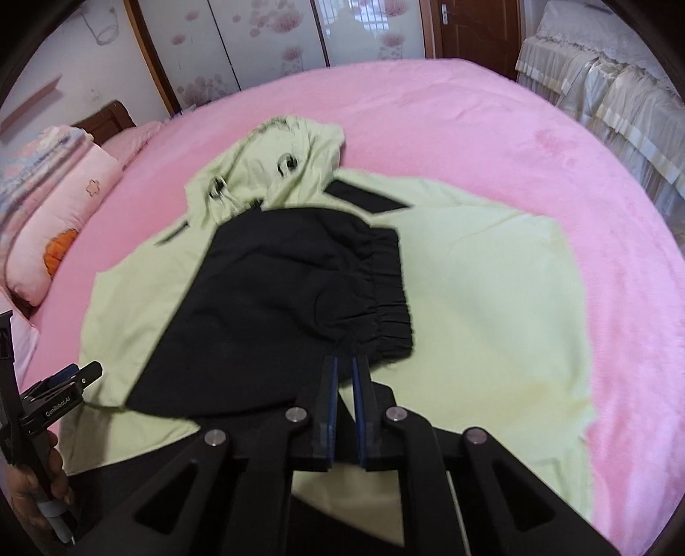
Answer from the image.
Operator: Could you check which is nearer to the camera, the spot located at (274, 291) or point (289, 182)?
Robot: the spot located at (274, 291)
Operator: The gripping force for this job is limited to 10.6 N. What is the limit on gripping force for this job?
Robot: The gripping force is limited to 10.6 N.
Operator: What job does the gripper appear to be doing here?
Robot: It seems to be folding a piece of clothing laid out on a bed.
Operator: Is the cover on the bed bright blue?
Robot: No, the bed cover is pink.
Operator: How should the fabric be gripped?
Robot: Pinch an edge gently, without snagging it.
